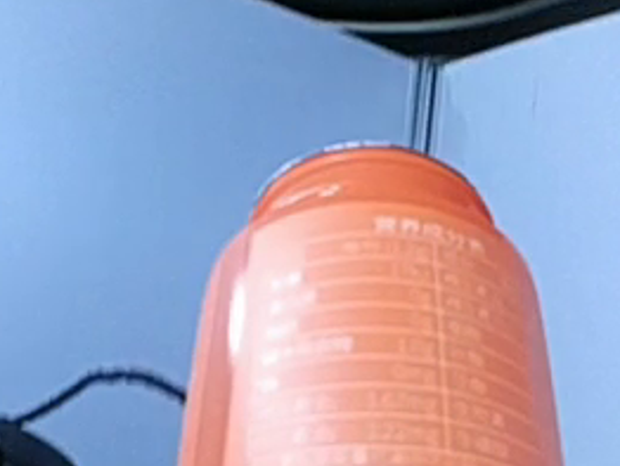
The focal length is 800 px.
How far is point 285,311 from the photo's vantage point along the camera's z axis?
0.09 meters

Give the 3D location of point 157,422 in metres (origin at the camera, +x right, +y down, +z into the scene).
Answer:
(-0.171, 0.208, 0.867)

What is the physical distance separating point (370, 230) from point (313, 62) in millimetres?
927

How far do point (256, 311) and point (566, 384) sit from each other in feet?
2.63

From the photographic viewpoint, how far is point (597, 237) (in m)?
0.84

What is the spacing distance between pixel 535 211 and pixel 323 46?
0.34 m

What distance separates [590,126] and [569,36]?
0.13 meters

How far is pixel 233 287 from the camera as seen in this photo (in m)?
0.10

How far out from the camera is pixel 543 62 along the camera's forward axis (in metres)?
0.96

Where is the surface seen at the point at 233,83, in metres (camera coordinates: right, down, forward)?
(-0.090, -0.175, 0.931)

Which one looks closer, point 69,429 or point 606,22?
point 69,429

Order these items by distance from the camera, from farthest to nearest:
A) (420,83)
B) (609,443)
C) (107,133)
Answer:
1. (420,83)
2. (107,133)
3. (609,443)

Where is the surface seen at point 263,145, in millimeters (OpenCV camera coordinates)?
(-55, -104, 952)

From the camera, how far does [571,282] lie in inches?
33.79

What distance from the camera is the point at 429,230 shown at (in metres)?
0.10

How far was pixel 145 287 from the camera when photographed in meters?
0.86

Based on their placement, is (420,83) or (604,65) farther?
(420,83)

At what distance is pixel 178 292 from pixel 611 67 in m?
0.55

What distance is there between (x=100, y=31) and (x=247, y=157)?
0.739 feet

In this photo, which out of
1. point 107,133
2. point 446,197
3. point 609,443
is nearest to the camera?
point 446,197

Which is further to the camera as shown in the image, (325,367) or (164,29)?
(164,29)

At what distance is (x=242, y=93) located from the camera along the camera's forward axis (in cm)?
93.8

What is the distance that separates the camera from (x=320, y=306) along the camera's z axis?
0.297 feet
